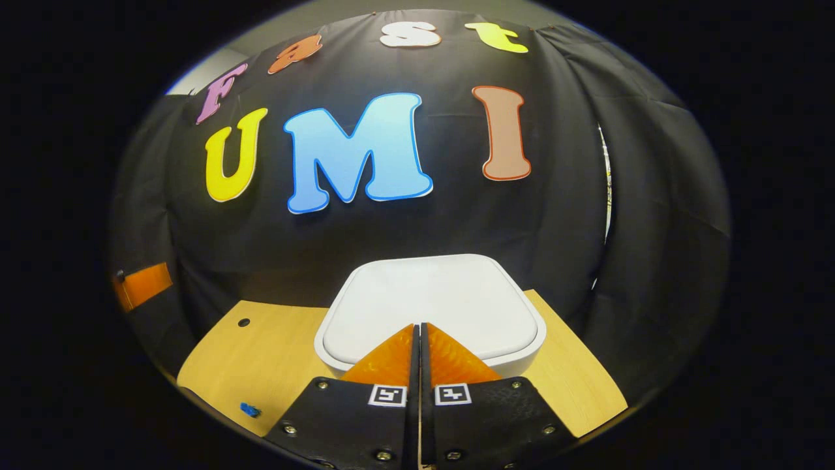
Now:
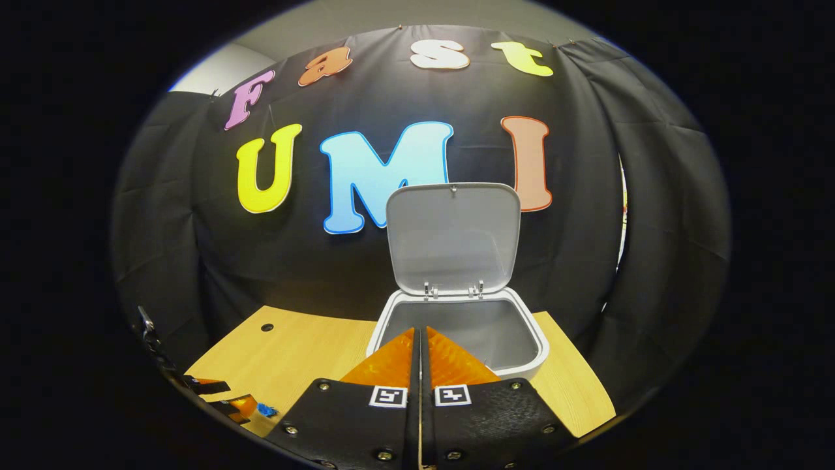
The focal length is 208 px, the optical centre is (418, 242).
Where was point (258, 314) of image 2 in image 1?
[235, 309]
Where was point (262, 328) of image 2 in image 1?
[239, 323]
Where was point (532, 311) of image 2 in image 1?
[523, 291]
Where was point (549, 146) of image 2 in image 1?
[524, 115]
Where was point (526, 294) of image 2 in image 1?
[511, 271]
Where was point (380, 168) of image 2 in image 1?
[344, 141]
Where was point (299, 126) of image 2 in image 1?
[265, 110]
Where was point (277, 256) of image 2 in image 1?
[246, 245]
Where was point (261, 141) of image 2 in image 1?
[228, 129]
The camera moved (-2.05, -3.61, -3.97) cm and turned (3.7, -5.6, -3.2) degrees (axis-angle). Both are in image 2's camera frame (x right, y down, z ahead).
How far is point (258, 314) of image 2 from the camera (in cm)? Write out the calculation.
In image 1: (235, 309)
Lens distortion: too large to triangulate
Depth ≈ 59.9 cm
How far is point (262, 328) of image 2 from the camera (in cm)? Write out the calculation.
In image 1: (239, 323)
Lens distortion: too large to triangulate
Depth ≈ 52.4 cm
